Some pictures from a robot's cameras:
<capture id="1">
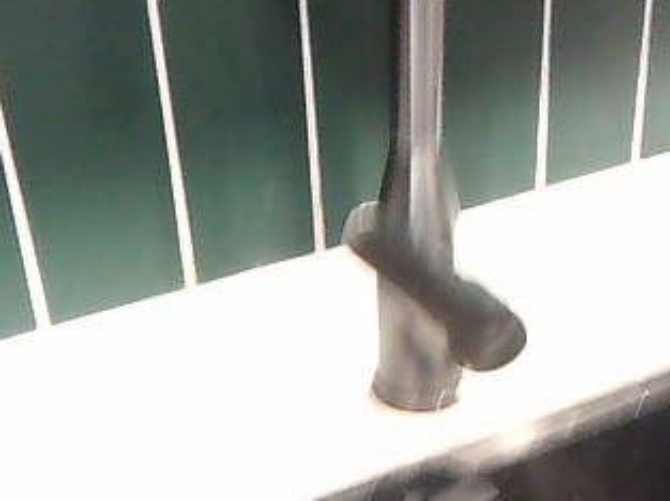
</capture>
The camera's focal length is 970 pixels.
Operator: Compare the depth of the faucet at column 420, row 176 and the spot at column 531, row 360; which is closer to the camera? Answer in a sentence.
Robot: In this photo, of the faucet at column 420, row 176 and the spot at column 531, row 360, the one closer to the camera is the faucet at column 420, row 176.
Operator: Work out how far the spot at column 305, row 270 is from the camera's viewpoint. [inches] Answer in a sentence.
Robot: In camera coordinates, the spot at column 305, row 270 has a depth of 21.1 in.
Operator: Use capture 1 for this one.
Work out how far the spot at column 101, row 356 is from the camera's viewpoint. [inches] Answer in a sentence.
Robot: The depth of the spot at column 101, row 356 is 19.3 in.
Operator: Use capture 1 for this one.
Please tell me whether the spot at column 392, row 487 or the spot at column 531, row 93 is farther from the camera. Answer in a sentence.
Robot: Comparing how far the spot at column 392, row 487 and the spot at column 531, row 93 are from the camera, the farther is the spot at column 531, row 93.
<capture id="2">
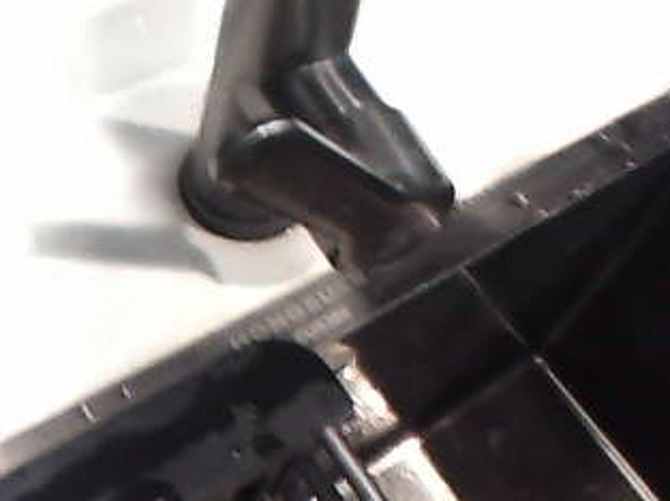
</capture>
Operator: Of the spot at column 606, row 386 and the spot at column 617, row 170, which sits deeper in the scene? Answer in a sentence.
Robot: Between the spot at column 606, row 386 and the spot at column 617, row 170, the object deeper in the scene is the spot at column 606, row 386.
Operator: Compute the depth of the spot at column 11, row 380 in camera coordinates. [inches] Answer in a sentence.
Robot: In this image, the depth of the spot at column 11, row 380 is roughly 12.2 in.
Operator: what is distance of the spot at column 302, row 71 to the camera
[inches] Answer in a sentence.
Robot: The distance from the camera to the spot at column 302, row 71 is 11.3 in.
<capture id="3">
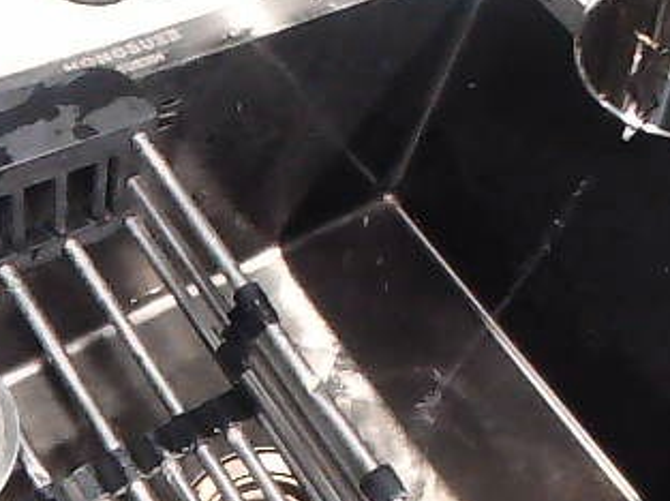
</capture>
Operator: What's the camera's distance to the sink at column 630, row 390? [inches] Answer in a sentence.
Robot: From the lens, the sink at column 630, row 390 is about 23.0 in away.
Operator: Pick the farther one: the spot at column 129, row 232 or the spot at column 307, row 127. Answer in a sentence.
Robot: Ranking the spot at column 129, row 232 and the spot at column 307, row 127 by depth, the farther comes out as the spot at column 307, row 127.
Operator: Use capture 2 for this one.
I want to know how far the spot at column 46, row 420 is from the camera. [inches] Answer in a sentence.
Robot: Along the camera's viewing axis, the spot at column 46, row 420 is 11.9 in out.
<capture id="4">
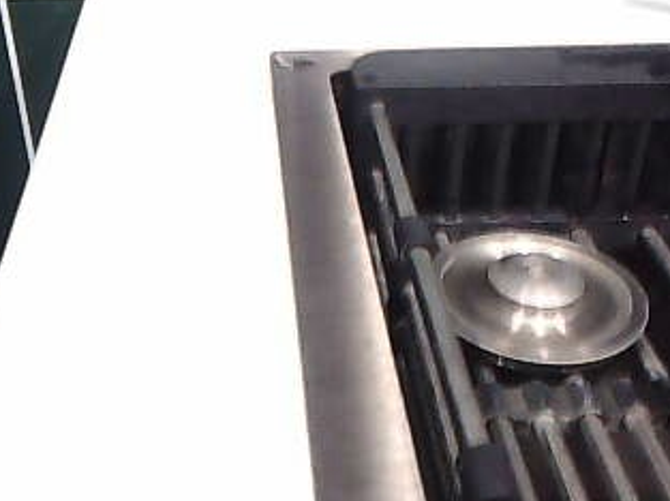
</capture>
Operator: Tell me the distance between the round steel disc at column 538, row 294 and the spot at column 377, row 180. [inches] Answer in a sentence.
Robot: The vector from the round steel disc at column 538, row 294 to the spot at column 377, row 180 has a length of 2.9 in.
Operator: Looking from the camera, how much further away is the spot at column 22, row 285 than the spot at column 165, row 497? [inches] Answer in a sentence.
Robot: From the viewpoint, the spot at column 22, row 285 is farther than the spot at column 165, row 497 by approximately 2.7 in.
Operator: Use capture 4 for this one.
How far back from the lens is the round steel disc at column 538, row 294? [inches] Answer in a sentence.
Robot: The distance from the camera to the round steel disc at column 538, row 294 is 14.5 in.
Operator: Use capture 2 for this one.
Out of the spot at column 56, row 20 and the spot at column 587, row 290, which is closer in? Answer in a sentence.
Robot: In the comparison between the spot at column 56, row 20 and the spot at column 587, row 290, the closer to the camera is the spot at column 56, row 20.
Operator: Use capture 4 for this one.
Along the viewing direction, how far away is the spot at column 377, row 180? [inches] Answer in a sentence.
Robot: The camera is separated from the spot at column 377, row 180 by 14.4 in.
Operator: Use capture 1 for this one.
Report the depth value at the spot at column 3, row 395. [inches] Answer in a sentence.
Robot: Looking through the camera, the spot at column 3, row 395 is about 18.6 in away.
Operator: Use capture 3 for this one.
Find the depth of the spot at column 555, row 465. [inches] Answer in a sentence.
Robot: The estimated depth of the spot at column 555, row 465 from the camera is 23.9 in.
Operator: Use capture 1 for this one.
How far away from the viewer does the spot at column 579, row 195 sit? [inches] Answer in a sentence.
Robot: Looking through the camera, the spot at column 579, row 195 is about 24.2 in away.
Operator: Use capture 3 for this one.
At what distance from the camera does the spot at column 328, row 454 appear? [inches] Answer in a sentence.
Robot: The camera sees the spot at column 328, row 454 at a depth of 15.3 in.
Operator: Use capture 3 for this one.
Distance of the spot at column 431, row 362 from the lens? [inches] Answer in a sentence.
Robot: In camera coordinates, the spot at column 431, row 362 has a depth of 24.8 in.
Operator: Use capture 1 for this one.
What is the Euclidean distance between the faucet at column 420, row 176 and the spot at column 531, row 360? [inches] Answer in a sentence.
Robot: Between the faucet at column 420, row 176 and the spot at column 531, row 360, the distance is 5.7 in.
